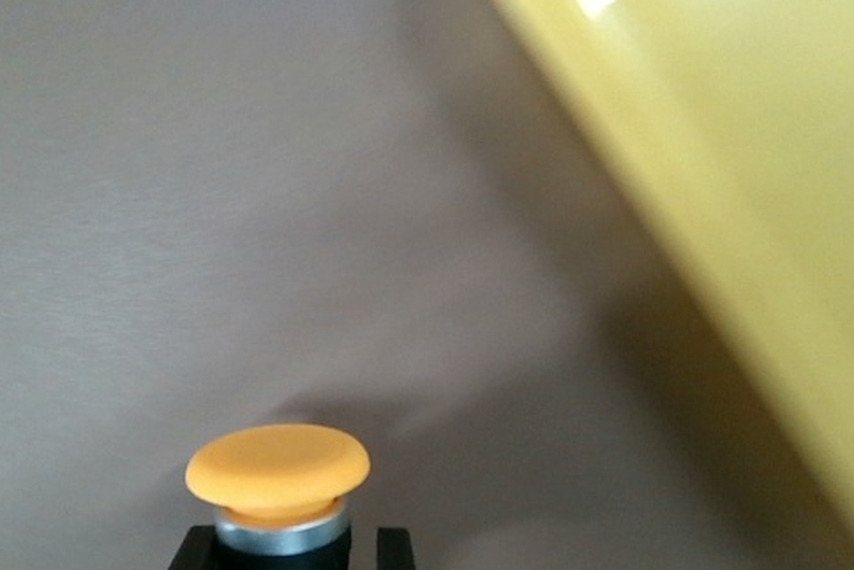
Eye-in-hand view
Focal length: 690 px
In the comparison between the yellow button and the yellow tray, the closer to the camera is the yellow button.
The width across the yellow button works out to 3.7 cm.
